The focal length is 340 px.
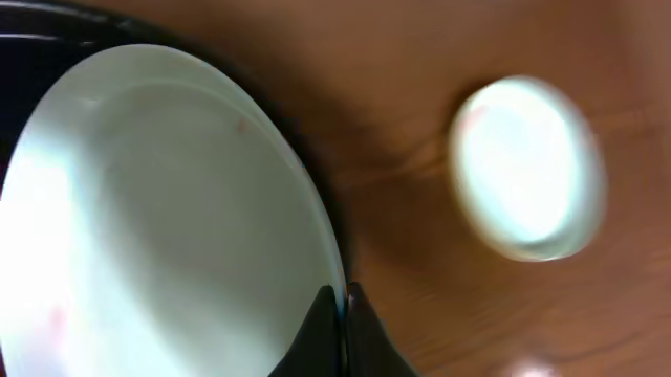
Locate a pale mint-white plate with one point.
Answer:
(157, 219)

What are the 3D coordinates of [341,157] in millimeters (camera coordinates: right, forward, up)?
(7, 278, 24)

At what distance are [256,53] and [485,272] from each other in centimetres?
27.7

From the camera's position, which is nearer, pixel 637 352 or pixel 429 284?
pixel 429 284

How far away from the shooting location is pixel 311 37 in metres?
0.287

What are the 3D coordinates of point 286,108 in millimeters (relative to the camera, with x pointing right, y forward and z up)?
(-36, 267, 62)

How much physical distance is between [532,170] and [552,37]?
184mm

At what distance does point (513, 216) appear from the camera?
33.6 cm

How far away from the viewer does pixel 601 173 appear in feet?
1.323

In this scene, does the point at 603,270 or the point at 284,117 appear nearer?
the point at 284,117

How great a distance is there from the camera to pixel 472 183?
12.71 inches

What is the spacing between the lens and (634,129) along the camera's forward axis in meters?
0.446

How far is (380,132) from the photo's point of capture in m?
0.296

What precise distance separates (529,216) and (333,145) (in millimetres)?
221

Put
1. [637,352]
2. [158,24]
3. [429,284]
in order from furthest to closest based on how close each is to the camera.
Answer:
[637,352], [429,284], [158,24]

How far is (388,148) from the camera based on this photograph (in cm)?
29.6

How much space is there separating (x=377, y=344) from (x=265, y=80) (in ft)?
0.784

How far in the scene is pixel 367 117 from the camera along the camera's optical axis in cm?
29.3
